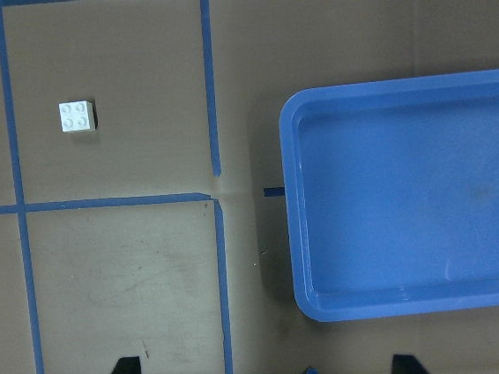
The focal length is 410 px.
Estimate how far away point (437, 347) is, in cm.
51.1
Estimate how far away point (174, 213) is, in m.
0.500
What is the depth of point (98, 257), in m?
0.508
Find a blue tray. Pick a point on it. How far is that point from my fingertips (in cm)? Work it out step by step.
Where the fingertips would meet: at (268, 360), depth ≈ 16.0 cm
Blue tray: at (399, 168), depth ≈ 48.6 cm
Forward = object depth − fingertip depth = 48.6 − 16.0 = 32.6 cm
Right of the fingertips ≈ 18.1 cm
Down from the fingertips ≈ -11.1 cm
Total distance = √(forward² + right² + down²) = √(32.6² + 18.1² + (-11.1)²) = 38.9 cm
